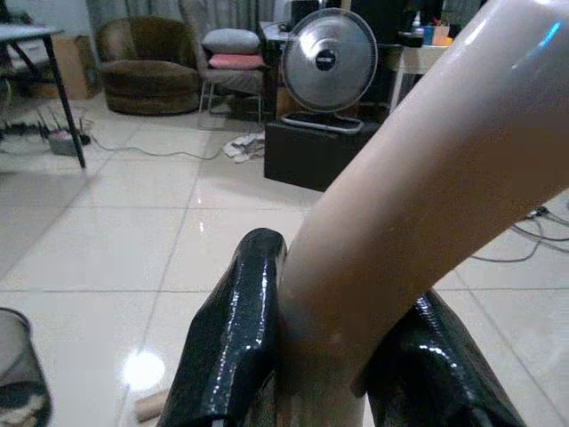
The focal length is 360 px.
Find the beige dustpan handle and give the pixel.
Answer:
(418,178)

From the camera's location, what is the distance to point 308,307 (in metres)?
0.06

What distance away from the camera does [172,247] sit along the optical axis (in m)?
1.23

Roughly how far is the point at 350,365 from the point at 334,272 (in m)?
0.02

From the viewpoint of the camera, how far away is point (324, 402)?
0.226ft

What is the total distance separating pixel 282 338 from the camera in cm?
6.4

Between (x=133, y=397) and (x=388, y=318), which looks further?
(x=133, y=397)

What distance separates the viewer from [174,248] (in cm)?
122.8

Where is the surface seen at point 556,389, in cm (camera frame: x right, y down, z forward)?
(66.7, 43.5, 88.4)

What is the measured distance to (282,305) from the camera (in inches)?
2.51

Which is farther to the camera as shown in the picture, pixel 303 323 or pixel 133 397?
pixel 133 397

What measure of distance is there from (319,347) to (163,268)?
3.821ft

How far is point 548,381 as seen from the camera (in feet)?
2.95

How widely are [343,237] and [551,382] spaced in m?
1.15

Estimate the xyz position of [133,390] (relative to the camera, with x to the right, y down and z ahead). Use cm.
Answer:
(-34.9, 41.3, 82.9)

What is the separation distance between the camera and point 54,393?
809 mm
